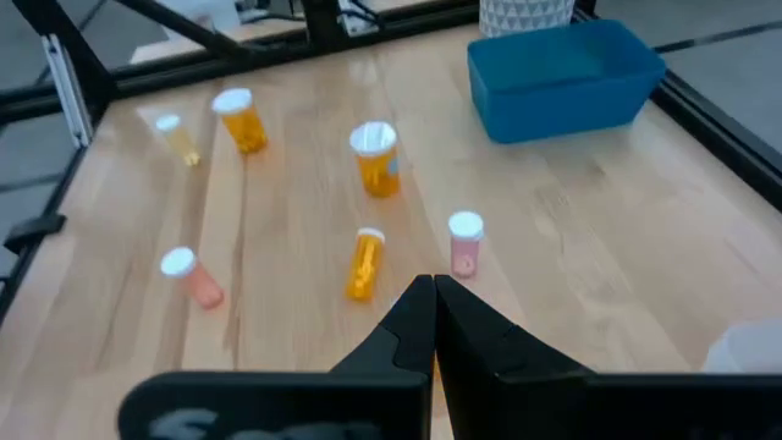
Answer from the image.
Q1. gripper pushed 53 centimetres where it points... still short of the cap seen at x=373, y=136?
A1. no

Q2. what sideways move puts the gripper in line with the cap seen at x=373, y=136? Use a full sentence.
A2. The lateral offset of the cap seen at x=373, y=136 from the gripper fingertips is 2.9 centimetres left.

Q3. Is the small pale bottle seen at x=180, y=264 less than 60 centimetres from the gripper's fingertips?
A3. yes

